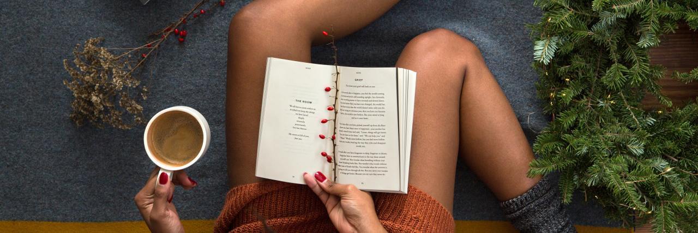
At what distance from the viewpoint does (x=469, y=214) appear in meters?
1.21

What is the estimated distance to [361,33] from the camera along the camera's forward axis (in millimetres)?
1210

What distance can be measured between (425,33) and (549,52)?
0.97 ft

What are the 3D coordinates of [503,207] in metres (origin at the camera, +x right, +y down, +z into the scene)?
(0.39, 0.23, 1.02)

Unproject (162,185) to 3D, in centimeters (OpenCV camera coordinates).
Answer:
(-37, 14, 82)

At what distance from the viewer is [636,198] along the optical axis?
827 millimetres

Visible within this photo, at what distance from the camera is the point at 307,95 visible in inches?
35.9

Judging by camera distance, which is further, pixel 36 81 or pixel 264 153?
pixel 36 81

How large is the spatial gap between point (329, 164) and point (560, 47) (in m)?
0.56

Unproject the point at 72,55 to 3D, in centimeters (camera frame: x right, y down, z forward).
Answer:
(-82, -18, 121)

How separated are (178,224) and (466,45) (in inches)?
31.5

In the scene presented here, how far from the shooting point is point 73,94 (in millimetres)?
1159

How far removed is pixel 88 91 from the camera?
43.6 inches

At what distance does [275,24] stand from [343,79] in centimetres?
20

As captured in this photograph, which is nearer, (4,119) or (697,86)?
(697,86)

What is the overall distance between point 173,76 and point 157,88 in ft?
0.19

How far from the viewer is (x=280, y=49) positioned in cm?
93

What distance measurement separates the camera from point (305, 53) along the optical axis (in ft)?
3.16

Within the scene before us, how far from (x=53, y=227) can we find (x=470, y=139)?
4.08 feet

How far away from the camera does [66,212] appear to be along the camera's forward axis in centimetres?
122
